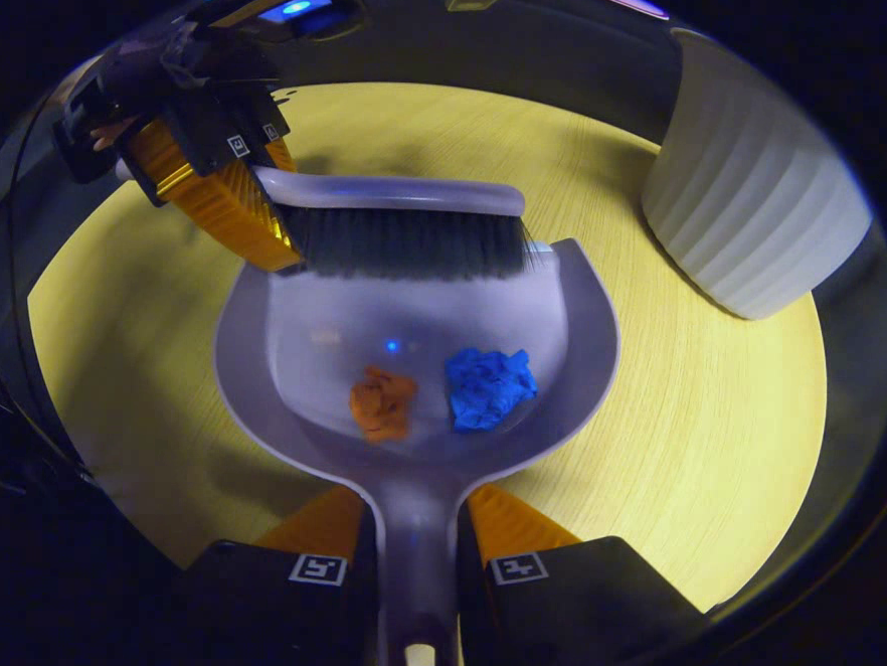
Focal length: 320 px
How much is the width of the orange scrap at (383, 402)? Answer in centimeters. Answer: 3 centimeters
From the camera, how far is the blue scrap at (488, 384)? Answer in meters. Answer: 0.14 meters
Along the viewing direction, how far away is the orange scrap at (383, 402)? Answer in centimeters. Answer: 14 centimeters
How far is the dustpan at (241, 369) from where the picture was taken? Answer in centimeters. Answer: 14 centimeters
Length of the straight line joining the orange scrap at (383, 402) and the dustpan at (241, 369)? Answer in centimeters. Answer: 7 centimeters
